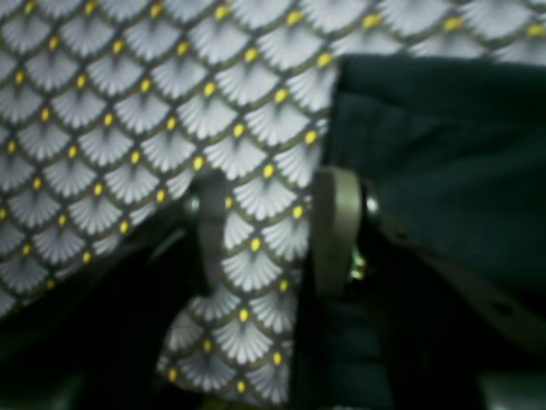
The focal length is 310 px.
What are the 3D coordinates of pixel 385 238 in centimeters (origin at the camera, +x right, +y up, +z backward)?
(3.0, -0.9, -8.2)

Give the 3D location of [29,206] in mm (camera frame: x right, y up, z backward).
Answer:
(-145, -1, -181)

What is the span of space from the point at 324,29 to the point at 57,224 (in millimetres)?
185

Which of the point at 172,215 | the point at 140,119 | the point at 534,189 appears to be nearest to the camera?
the point at 172,215

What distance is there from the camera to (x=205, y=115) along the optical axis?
0.550 feet

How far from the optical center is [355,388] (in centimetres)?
15.6

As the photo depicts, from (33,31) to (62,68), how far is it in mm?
30

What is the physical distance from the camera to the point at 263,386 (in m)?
0.166

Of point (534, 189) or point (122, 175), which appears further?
point (122, 175)

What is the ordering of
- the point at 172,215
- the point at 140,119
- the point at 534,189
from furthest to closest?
the point at 140,119, the point at 534,189, the point at 172,215

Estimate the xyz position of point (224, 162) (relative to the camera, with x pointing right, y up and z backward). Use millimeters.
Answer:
(-26, 23, -167)

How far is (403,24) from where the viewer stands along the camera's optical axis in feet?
0.506

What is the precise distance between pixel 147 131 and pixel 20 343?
14.2 cm

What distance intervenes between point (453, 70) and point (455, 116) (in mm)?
21

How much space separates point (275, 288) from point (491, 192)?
117mm

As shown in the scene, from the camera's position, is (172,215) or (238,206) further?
(238,206)

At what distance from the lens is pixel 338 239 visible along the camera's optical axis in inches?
3.54

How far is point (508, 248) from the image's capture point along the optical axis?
147 millimetres

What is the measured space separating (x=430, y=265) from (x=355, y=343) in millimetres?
104

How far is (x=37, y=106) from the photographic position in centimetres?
18.0

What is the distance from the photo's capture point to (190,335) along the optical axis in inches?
6.74

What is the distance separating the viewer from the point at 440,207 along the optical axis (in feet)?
0.496

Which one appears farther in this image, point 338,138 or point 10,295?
point 10,295
